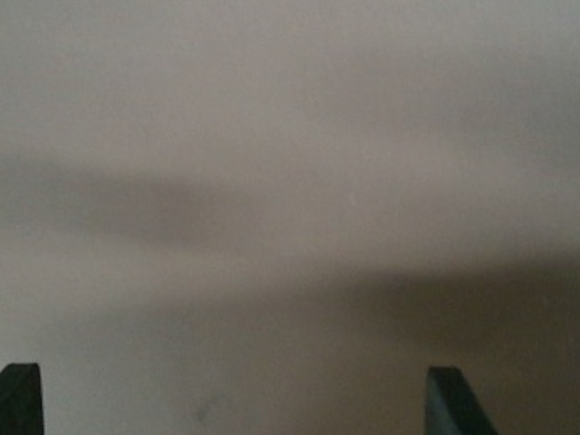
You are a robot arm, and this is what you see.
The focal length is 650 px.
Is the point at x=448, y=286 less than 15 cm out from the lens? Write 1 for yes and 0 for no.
0
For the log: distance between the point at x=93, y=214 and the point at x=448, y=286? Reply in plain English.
The Euclidean distance from the point at x=93, y=214 to the point at x=448, y=286 measures 15.3 cm.
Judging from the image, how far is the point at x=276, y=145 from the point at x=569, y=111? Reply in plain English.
The segment joining the point at x=276, y=145 and the point at x=569, y=111 has a length of 11.5 cm.
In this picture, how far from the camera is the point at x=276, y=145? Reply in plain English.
Along the camera's viewing axis, the point at x=276, y=145 is 25.8 cm out.
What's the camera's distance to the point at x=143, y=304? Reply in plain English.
The camera sees the point at x=143, y=304 at a depth of 28.7 cm.
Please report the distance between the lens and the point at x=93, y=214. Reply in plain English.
The point at x=93, y=214 lies at roughly 26.8 cm from the camera.
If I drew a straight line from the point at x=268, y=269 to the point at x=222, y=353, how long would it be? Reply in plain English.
The Euclidean distance from the point at x=268, y=269 to the point at x=222, y=353 measures 4.7 cm.
